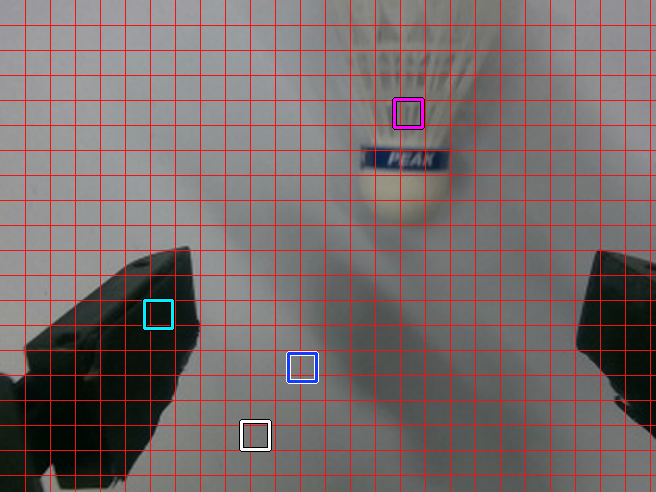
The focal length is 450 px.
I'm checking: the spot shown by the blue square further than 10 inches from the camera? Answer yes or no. no
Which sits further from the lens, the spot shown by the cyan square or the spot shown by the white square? the spot shown by the white square
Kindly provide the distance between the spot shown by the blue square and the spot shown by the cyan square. approx. 2.8 inches
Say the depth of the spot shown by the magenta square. approx. 4.4 inches
